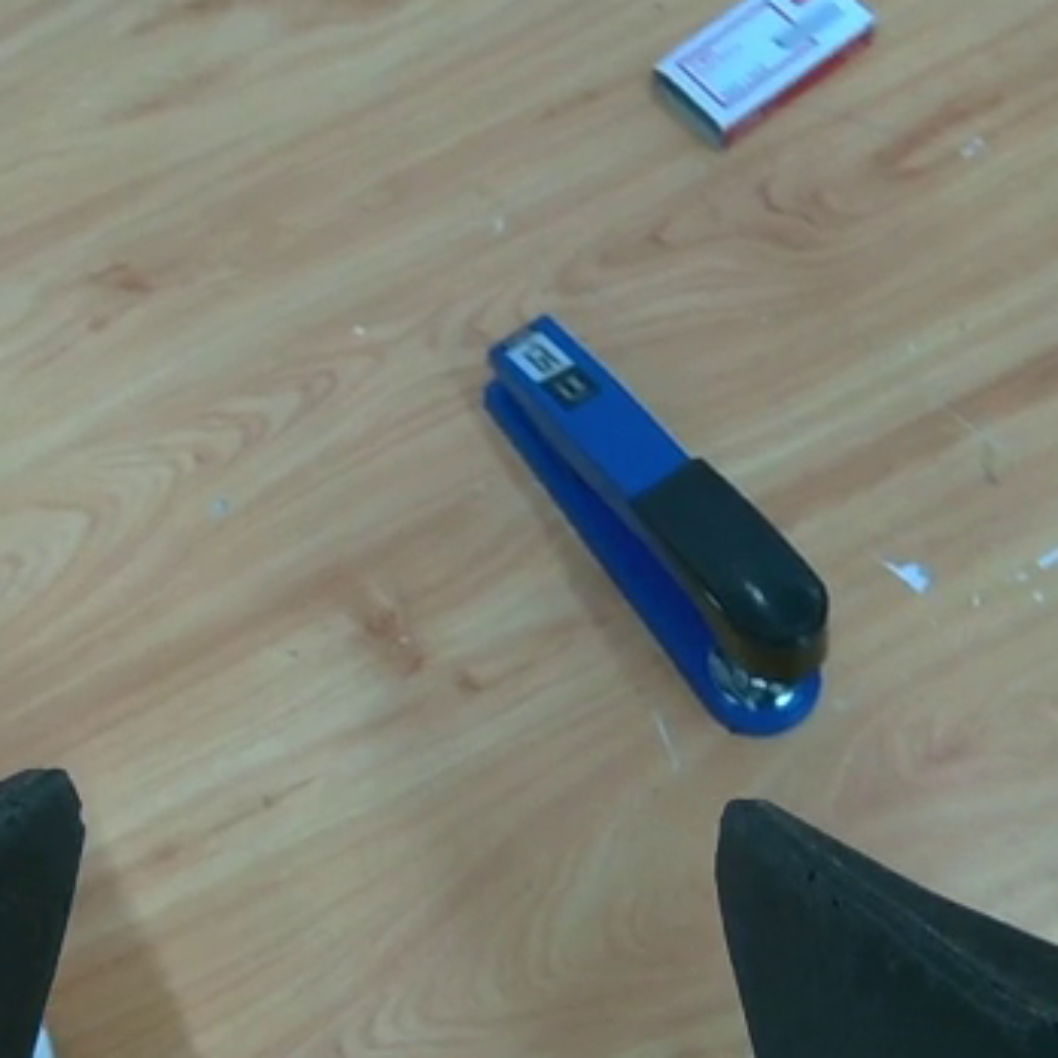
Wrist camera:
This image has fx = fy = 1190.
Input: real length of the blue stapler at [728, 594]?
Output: 14.9 centimetres
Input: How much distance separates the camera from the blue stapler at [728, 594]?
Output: 31.9 centimetres
